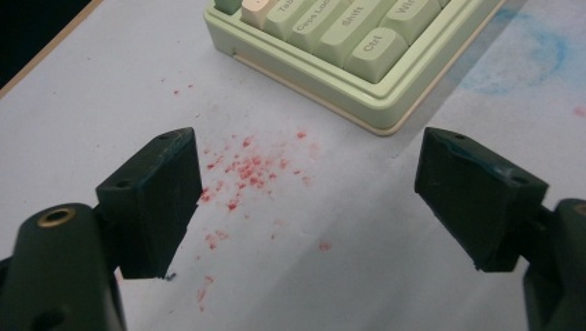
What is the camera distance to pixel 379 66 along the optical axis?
0.123 meters

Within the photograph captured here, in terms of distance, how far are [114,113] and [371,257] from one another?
0.709 ft

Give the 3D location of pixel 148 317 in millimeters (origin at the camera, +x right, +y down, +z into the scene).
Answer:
(-68, 72, 141)

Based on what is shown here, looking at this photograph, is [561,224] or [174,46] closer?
[561,224]

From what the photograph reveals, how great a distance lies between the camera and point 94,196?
0.194 metres

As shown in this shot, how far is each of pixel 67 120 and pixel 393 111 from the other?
265 millimetres

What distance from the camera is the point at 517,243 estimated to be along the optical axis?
0.237 ft

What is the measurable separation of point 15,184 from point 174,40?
0.170 metres

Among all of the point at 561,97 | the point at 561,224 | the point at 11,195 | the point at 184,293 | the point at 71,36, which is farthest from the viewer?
the point at 71,36

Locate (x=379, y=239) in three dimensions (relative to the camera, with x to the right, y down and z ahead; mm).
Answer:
(34, 29, 119)

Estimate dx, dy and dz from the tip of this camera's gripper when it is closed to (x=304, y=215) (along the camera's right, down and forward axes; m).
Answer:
(0.000, 0.027, 0.027)

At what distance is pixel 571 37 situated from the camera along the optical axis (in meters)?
0.124

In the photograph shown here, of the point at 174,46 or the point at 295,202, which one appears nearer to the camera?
the point at 295,202

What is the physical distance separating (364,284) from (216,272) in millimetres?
67

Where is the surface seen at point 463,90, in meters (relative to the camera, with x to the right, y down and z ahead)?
(0.075, -0.034, 0.132)

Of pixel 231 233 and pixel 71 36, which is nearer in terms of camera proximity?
pixel 231 233

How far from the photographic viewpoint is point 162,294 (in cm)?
14.3

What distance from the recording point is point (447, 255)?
107mm

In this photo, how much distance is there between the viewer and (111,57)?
0.272 meters

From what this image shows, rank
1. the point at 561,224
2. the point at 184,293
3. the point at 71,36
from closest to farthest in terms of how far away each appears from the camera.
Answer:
the point at 561,224 → the point at 184,293 → the point at 71,36

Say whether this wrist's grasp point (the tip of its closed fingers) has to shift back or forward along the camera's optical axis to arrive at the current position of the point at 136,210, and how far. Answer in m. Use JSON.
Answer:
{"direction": "back", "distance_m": 0.038}

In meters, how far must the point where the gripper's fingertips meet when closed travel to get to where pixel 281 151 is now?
0.049

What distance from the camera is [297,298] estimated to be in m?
0.120

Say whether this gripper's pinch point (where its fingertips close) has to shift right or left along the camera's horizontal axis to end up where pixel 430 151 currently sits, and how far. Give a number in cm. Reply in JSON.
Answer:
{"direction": "right", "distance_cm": 3.8}

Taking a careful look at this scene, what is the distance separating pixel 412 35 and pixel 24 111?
352 mm

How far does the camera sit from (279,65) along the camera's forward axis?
0.518 feet

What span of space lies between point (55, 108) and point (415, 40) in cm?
30.1
